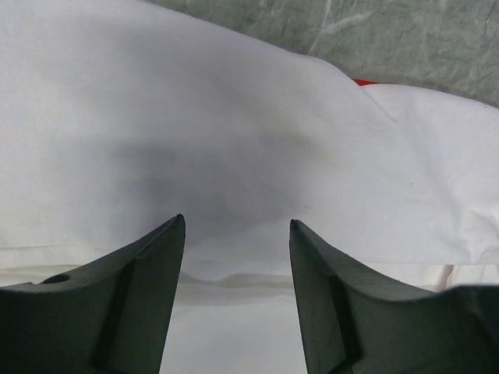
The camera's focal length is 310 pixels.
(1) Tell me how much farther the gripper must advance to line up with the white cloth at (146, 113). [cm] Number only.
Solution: 3.2
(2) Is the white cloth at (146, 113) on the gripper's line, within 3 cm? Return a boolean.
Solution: False
